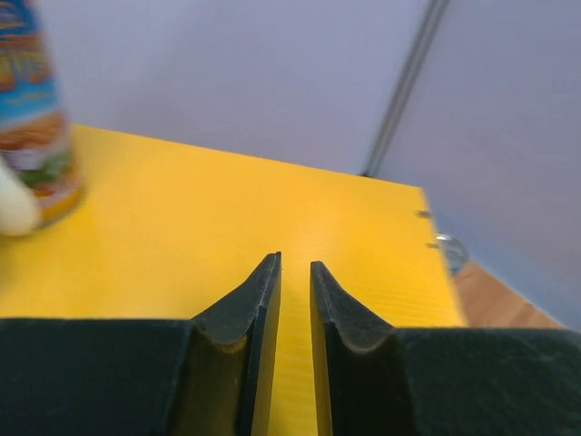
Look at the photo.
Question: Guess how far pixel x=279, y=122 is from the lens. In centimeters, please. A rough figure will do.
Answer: about 61 centimetres

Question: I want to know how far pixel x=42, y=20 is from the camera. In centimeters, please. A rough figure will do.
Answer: about 31 centimetres

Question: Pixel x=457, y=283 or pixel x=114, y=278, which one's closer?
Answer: pixel x=114, y=278

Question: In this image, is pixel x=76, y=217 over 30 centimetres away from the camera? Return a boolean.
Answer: false

